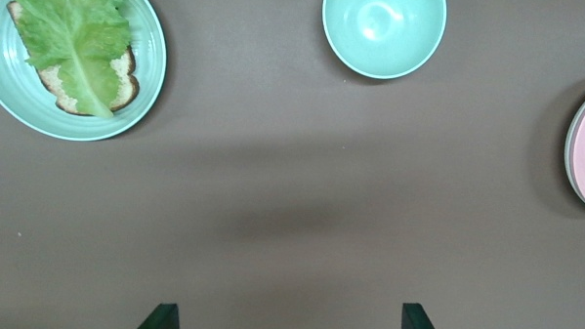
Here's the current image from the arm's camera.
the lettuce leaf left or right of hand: Left
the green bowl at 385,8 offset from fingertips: Right: 9.1 cm, up: 22.5 cm, forward: 29.7 cm
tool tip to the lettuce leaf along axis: 24.6 cm
